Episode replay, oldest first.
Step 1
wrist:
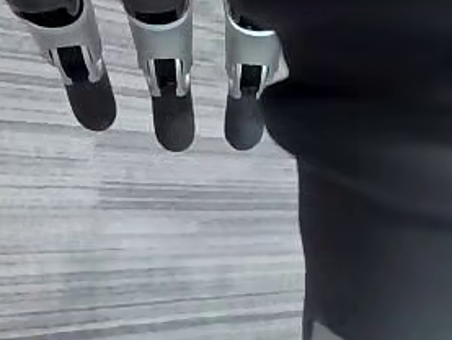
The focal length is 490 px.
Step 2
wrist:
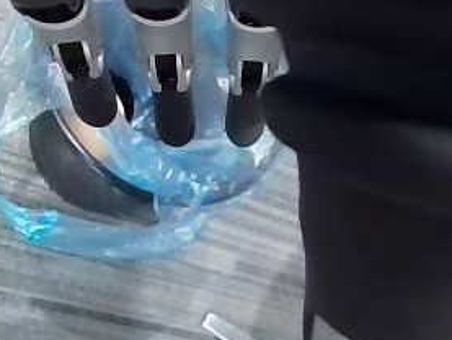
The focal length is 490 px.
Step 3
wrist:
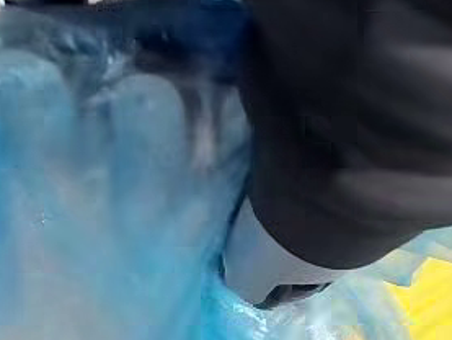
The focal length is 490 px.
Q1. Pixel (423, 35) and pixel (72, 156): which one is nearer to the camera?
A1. pixel (423, 35)

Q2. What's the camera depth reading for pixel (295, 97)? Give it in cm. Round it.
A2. 6 cm

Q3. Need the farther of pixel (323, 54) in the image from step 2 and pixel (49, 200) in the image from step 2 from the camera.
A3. pixel (49, 200) in the image from step 2

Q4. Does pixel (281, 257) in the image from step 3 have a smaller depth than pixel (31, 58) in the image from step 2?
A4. yep

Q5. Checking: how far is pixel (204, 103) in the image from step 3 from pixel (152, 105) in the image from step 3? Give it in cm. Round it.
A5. 1 cm

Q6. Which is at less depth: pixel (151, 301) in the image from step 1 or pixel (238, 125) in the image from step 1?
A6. pixel (238, 125) in the image from step 1

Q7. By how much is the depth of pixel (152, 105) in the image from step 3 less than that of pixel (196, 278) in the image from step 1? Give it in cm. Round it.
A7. 51 cm

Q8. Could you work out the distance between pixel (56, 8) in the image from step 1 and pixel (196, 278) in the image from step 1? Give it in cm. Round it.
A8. 53 cm

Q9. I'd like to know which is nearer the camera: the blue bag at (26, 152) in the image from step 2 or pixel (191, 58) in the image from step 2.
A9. pixel (191, 58) in the image from step 2

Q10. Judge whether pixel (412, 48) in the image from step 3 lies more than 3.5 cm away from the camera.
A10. yep

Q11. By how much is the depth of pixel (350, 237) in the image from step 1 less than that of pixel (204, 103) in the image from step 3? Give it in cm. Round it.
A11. 4 cm

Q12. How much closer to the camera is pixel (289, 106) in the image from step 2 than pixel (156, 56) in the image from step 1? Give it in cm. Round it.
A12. 9 cm

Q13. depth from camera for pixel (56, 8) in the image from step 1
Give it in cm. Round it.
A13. 12 cm

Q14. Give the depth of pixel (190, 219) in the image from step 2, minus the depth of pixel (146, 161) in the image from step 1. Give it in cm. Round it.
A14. -23 cm

